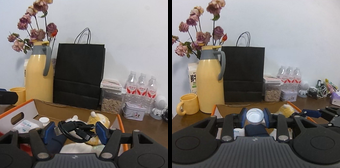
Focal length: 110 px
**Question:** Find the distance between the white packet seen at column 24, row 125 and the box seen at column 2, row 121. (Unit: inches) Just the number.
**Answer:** 2.7

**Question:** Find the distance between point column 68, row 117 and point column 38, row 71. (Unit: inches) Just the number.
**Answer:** 9.1

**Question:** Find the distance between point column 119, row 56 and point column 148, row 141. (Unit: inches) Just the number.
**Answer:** 22.6

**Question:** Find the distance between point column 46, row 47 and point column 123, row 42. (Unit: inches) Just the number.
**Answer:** 16.3

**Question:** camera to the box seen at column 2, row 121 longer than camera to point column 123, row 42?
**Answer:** nope

